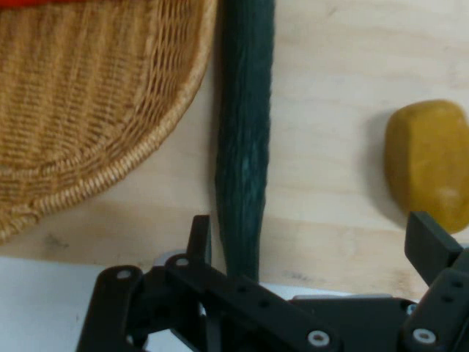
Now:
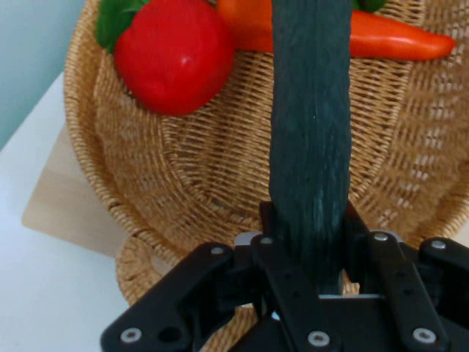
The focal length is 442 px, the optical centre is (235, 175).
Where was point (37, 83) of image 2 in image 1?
out of view
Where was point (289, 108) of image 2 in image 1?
out of view
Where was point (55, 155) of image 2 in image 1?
out of view
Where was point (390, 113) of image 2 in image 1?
[145, 43]
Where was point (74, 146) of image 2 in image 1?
out of view
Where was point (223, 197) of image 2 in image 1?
out of view
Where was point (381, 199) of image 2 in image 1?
[144, 123]
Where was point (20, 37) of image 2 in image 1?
out of view
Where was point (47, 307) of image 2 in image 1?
out of view
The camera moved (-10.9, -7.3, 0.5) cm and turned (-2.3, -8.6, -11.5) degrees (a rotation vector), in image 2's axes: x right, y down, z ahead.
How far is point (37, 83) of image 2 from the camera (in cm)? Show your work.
Same point in image 1: out of view, so can't triangulate
Depth by eye ~ 37.2 cm
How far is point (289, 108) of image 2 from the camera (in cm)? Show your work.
Same point in image 1: out of view, so can't triangulate
Depth by eye ~ 16.7 cm
